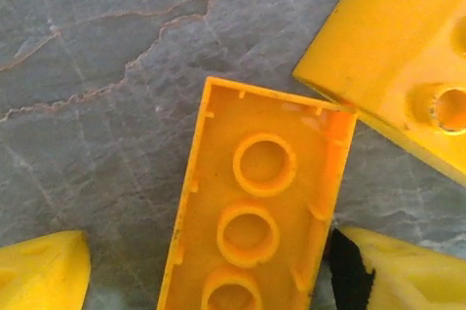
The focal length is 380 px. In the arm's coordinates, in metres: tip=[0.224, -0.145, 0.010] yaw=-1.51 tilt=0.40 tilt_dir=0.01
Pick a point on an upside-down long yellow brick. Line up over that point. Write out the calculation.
Upside-down long yellow brick: pixel (257, 233)
Spot straight below the gripper: (203, 249)
Offset right in the picture ≈ 0.012 m
Offset up in the picture ≈ 0.008 m
Picture right, in the arm's axes = (cos(yaw), sin(yaw)) = (cos(-1.51), sin(-1.51)) = (0.061, -0.998)
Picture up, in the arm's axes = (-sin(yaw), cos(yaw)) = (0.998, 0.061)
Move = offset right * picture right + offset up * picture up = 0.012 * (0.061, -0.998) + 0.008 * (0.998, 0.061) = (0.009, -0.011) m
Goal = tip + move = (0.224, -0.145) + (0.009, -0.011) = (0.233, -0.156) m
Length of the move = sqrt(0.009^2 + (-0.011)^2) = 0.014 m
Lined up before the move (within 0.02 m)? 0.014 < 0.02, so yes
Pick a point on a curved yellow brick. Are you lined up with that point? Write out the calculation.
Curved yellow brick: pixel (423, 77)
Spot straight below the gripper: (203, 249)
Offset right in the picture ≈ 0.042 m
Offset up in the picture ≈ 0.041 m
Picture right, in the arm's axes = (cos(yaw), sin(yaw)) = (cos(-1.51), sin(-1.51)) = (0.061, -0.998)
Picture up, in the arm's axes = (-sin(yaw), cos(yaw)) = (0.998, 0.061)
Move = offset right * picture right + offset up * picture up = 0.042 * (0.061, -0.998) + 0.041 * (0.998, 0.061) = (0.043, -0.039) m
Goal = tip + move = (0.224, -0.145) + (0.043, -0.039) = (0.267, -0.184) m
Length of the move = sqrt(0.043^2 + (-0.039)^2) = 0.058 m
Lined up (within 0.02 m)? 0.058 >= 0.02, so no
